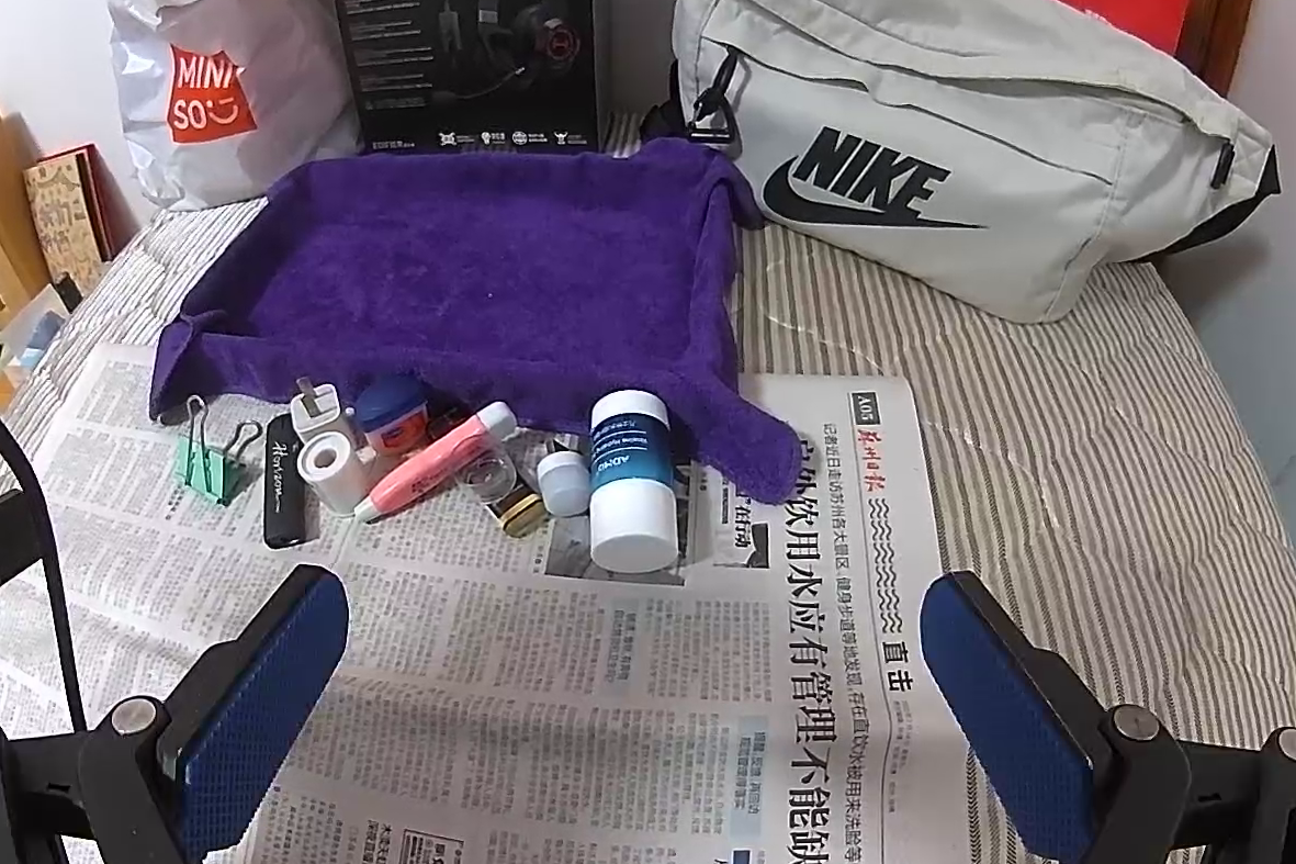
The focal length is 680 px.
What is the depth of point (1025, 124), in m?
0.32
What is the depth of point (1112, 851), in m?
0.04
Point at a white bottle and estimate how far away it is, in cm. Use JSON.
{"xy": [630, 422], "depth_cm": 29.4}
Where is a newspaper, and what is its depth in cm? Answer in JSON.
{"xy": [568, 809], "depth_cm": 20.8}
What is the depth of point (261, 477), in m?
0.32
